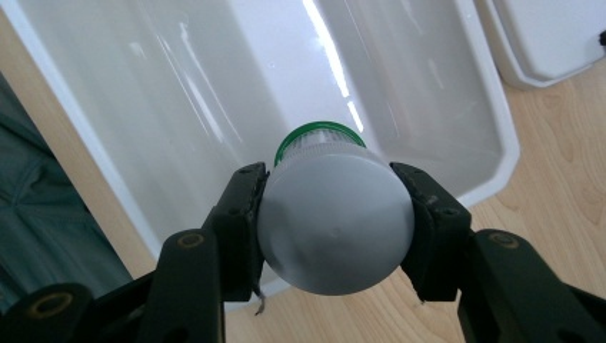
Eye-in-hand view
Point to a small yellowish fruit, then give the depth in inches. I can't see the small yellowish fruit here.
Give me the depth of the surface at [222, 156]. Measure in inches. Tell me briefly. Estimated at 10.5 in.
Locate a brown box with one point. I can't answer that: there isn't a brown box in the photo.
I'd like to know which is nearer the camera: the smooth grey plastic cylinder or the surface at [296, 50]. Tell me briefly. The smooth grey plastic cylinder.
